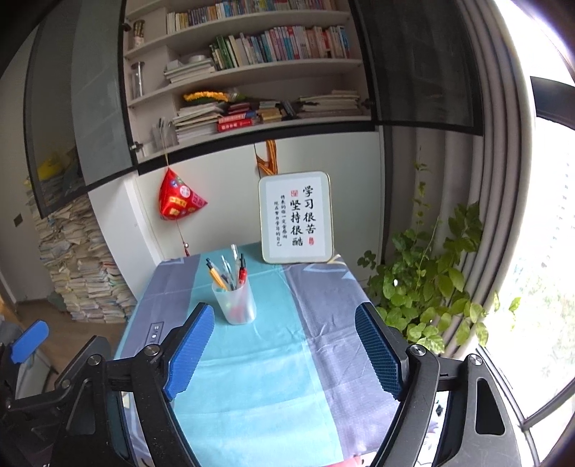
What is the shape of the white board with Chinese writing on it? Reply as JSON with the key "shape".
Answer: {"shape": "rounded rectangle"}
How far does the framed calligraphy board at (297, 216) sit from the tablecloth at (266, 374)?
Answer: 389mm
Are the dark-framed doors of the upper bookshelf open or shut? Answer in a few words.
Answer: open
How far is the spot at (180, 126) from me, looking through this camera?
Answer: 724mm
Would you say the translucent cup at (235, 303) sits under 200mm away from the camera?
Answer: no
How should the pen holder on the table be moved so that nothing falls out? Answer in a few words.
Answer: keep it upright
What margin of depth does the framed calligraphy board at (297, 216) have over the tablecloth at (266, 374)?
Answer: 255mm
